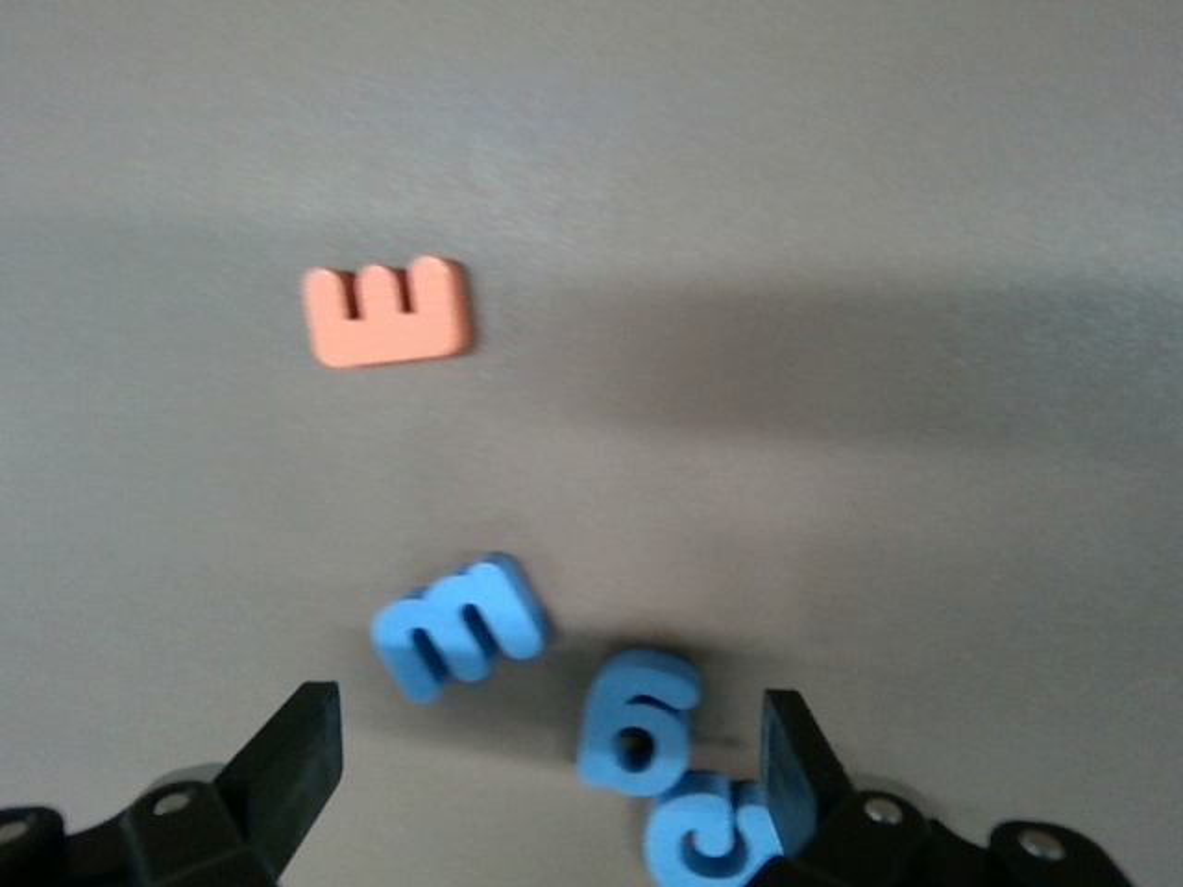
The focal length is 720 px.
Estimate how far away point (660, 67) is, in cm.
13.6
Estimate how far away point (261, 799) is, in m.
0.12
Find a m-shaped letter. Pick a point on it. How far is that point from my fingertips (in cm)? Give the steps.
Where the fingertips would meet: at (552, 722), depth ≈ 16.4 cm
M-shaped letter: at (455, 623), depth ≈ 15.9 cm
Ahead = object depth - fingertip depth = 15.9 - 16.4 = -0.5 cm
Right of the fingertips ≈ -2.1 cm
Down from the fingertips ≈ -2.4 cm
Distance = √(ahead² + right² + down²) = √((-0.5)² + (-2.1)² + (-2.4)²) = 3.2 cm
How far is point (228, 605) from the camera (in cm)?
17.5
